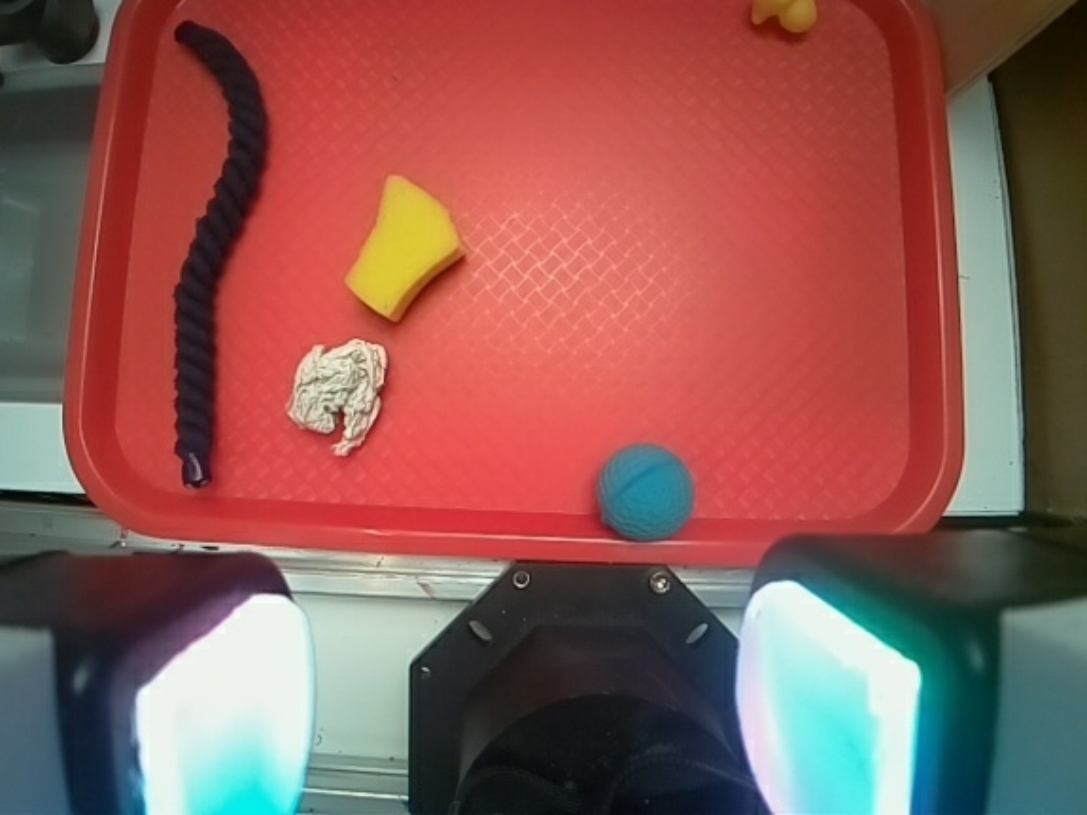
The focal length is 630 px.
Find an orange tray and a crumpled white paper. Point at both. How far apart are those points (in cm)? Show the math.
Orange tray: pixel (717, 286), depth ≈ 31.8 cm
Crumpled white paper: pixel (341, 392), depth ≈ 30.2 cm
Difference across the image ≈ 19.6 cm
Depth difference = 31.8 − 30.2 = 1.6 cm
Total distance = √(difference across the image² + depth difference²) = √(19.6² + 1.6²) = 19.7 cm
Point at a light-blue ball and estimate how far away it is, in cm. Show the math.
Pixel: (647, 490)
Edges: (598, 493), (692, 493)
Size in the image = 692 − 598 = 94 px
True size ≈ 4.4 cm
Depth = focal length × true size ÷ size in the image = 630 × 4.4 ÷ 94 = 29.5 cm
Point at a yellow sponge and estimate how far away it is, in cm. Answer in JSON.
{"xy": [399, 246], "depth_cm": 29.9}
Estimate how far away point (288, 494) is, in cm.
31.3
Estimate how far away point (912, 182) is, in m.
0.319
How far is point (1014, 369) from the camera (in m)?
0.329
